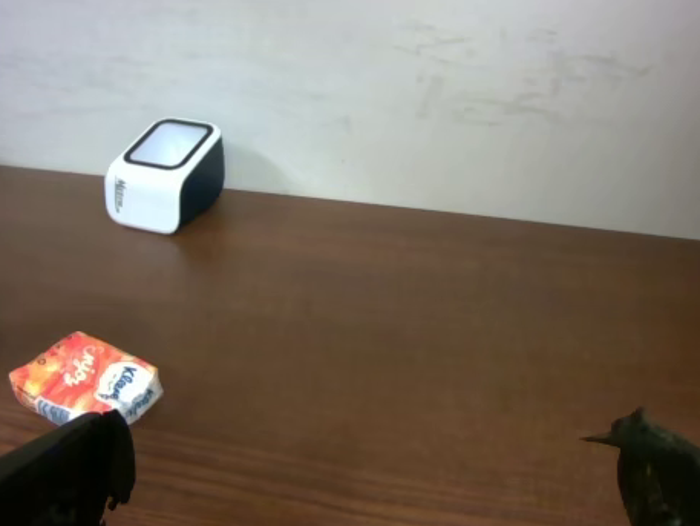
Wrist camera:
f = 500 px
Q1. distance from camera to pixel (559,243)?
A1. 56.4 cm

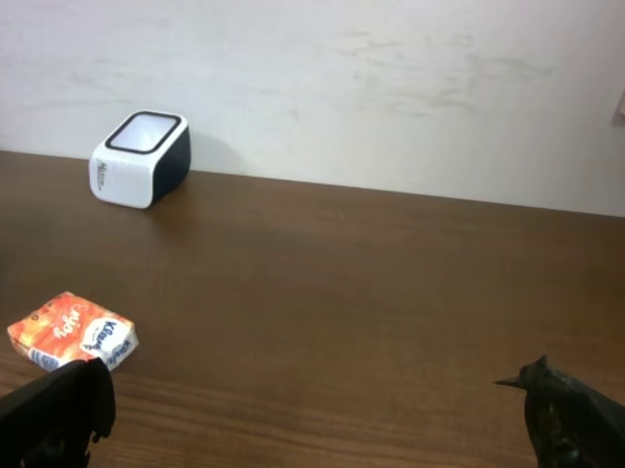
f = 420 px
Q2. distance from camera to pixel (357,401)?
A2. 29.7 cm

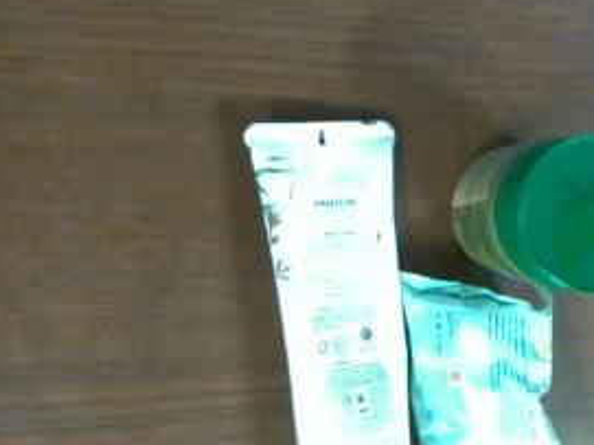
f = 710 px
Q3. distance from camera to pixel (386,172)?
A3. 35.0 cm

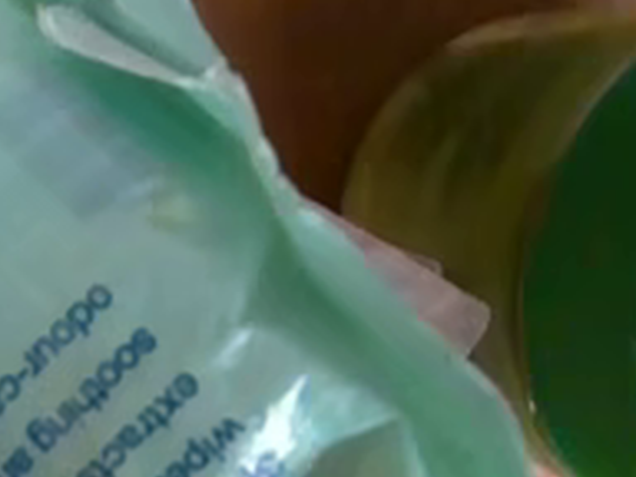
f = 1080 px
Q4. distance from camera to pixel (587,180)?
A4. 13.1 cm

